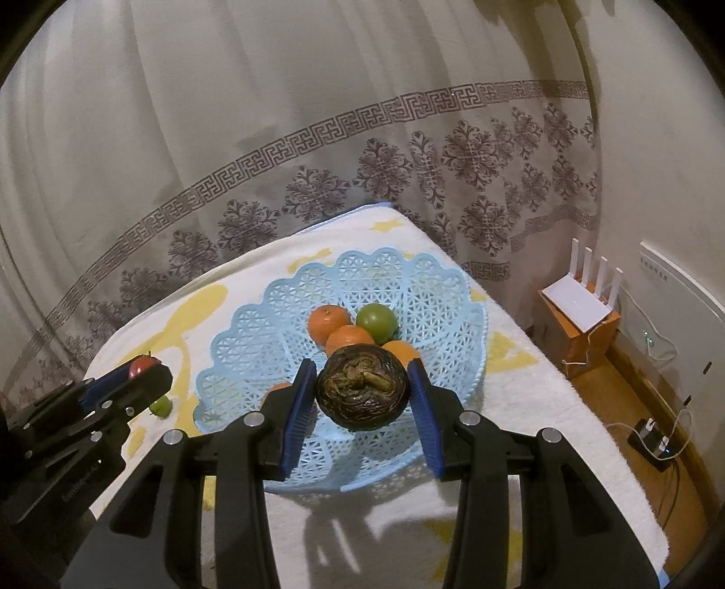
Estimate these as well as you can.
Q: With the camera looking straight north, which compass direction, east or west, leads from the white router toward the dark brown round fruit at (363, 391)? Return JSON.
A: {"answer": "west"}
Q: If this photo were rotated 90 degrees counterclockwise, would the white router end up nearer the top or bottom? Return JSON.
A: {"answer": "top"}
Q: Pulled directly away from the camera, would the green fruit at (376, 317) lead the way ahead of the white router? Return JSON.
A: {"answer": "no"}
